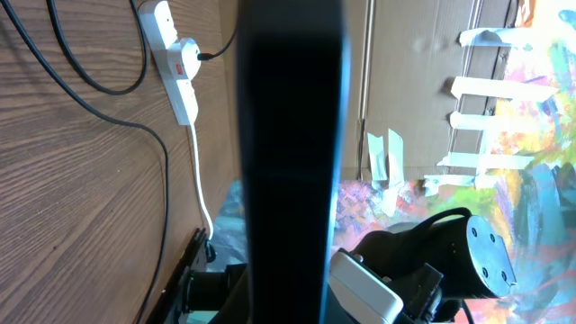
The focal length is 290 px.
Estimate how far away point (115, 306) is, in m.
0.345
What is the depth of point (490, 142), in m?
1.004
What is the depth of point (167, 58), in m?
0.434
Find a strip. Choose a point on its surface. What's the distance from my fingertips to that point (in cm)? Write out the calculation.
Where the fingertips would meet: at (285, 266), depth ≈ 9.5 cm
Strip: at (466, 85), depth ≈ 92.9 cm
Ahead = object depth - fingertip depth = 92.9 - 9.5 = 83.4 cm
Right of the fingertips ≈ 57.1 cm
Down from the fingertips ≈ -27.9 cm
Straight-line distance = √(ahead² + right² + down²) = √(83.4² + 57.1² + (-27.9)²) = 104.9 cm
